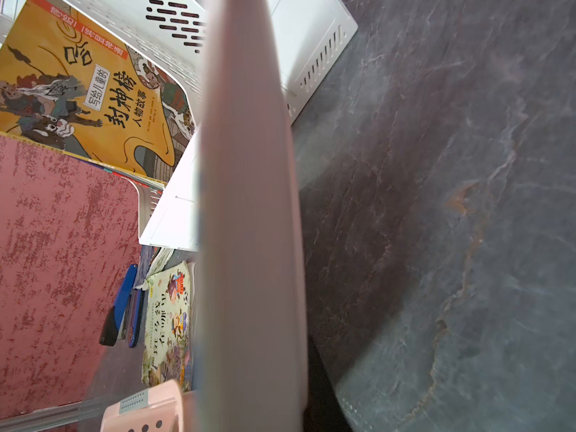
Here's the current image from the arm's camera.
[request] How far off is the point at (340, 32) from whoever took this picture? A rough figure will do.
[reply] 23 centimetres
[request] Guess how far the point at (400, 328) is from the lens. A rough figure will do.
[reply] 15 centimetres
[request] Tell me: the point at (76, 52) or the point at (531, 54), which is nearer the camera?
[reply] the point at (531, 54)
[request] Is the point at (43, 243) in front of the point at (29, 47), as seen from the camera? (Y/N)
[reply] N
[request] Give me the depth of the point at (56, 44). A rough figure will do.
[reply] 23 centimetres
